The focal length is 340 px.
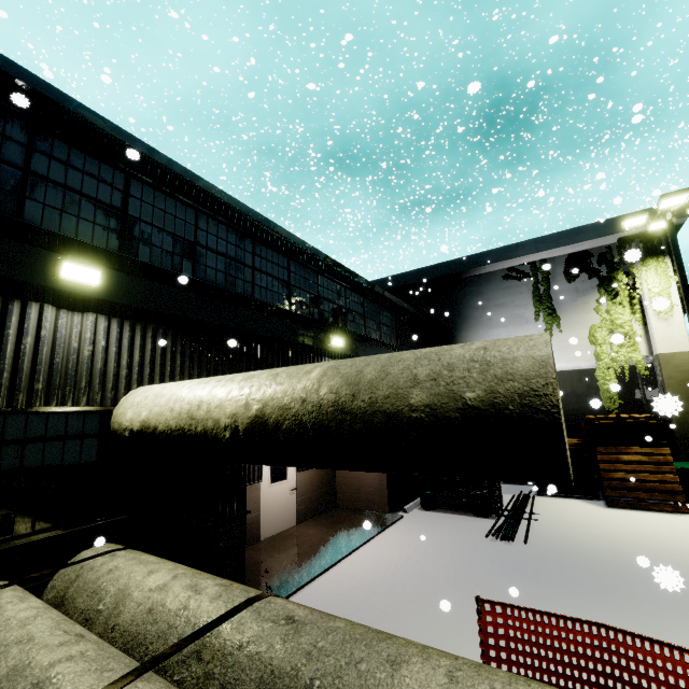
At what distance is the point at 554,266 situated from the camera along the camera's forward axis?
16000 millimetres

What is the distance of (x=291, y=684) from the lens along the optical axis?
214cm

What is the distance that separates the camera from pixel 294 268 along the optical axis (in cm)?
897

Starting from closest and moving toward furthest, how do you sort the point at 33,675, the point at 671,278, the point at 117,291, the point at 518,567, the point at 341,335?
the point at 33,675 < the point at 117,291 < the point at 518,567 < the point at 341,335 < the point at 671,278

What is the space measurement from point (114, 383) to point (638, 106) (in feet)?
33.4

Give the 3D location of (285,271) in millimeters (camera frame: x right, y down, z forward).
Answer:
(-1473, -1824, 8648)

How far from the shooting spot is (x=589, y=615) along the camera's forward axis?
5.54 meters

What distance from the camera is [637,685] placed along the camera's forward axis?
317 cm

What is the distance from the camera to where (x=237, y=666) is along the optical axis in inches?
92.4

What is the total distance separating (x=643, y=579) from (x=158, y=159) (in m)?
11.7

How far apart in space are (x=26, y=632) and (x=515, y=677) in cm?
338

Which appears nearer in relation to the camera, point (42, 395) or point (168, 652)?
point (168, 652)

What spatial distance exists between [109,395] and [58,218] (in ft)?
8.25

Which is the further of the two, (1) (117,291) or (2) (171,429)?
(1) (117,291)

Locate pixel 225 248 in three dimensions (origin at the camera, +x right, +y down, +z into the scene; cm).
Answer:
(-245, -199, 710)

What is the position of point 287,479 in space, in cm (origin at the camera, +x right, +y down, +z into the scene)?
(-170, 406, 1035)

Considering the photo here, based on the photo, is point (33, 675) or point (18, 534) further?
point (18, 534)

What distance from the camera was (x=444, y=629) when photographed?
533 centimetres

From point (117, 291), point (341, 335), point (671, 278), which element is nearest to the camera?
point (117, 291)

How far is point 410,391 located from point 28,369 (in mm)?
4528

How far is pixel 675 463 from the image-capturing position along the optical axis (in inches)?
479

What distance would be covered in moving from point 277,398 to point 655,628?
22.2 ft

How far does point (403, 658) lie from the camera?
212 centimetres
